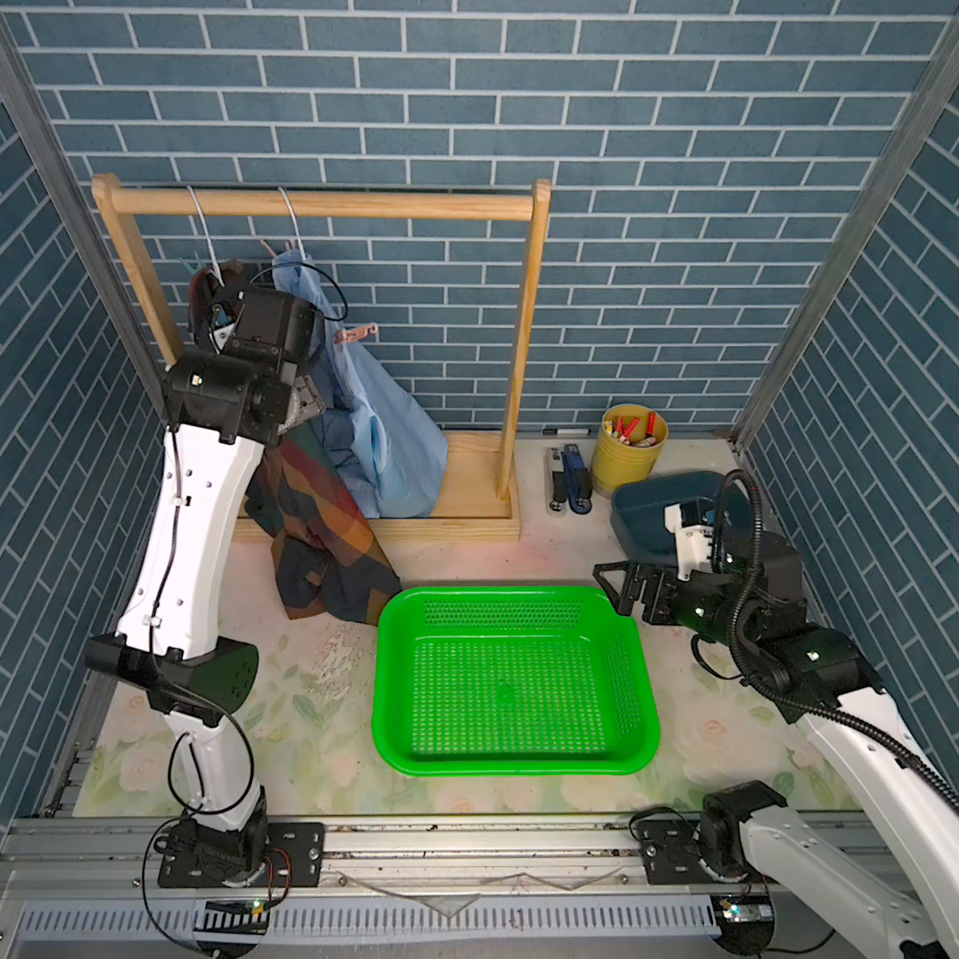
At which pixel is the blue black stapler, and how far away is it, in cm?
(578, 475), 113.0 cm
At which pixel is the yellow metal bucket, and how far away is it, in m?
(632, 434), 1.091 m
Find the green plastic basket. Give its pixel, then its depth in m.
(470, 682), 0.899 m
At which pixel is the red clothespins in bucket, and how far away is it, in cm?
(627, 433), 108.5 cm
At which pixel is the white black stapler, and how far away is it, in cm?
(559, 476), 112.6 cm
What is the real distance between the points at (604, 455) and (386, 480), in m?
0.414
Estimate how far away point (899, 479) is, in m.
0.849
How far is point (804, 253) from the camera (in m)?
0.962
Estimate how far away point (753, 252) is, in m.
0.963
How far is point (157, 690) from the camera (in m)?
0.515
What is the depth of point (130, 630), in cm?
45.5
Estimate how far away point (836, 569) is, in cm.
98.9
